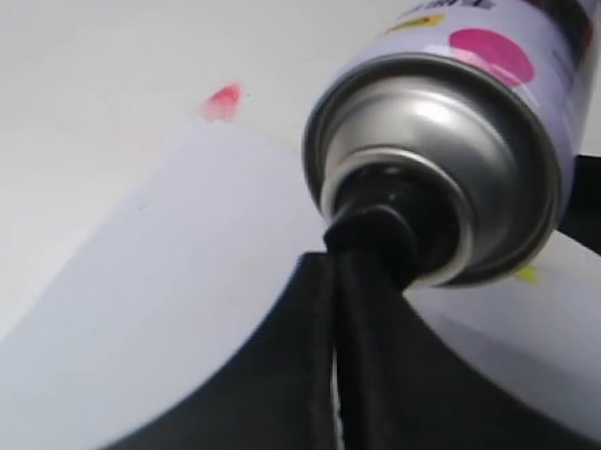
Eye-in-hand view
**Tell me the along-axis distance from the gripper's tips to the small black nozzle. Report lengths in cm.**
0.5 cm.

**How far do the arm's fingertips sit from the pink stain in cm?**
20.0 cm.

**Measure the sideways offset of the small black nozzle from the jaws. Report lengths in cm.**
Right by 0.9 cm.

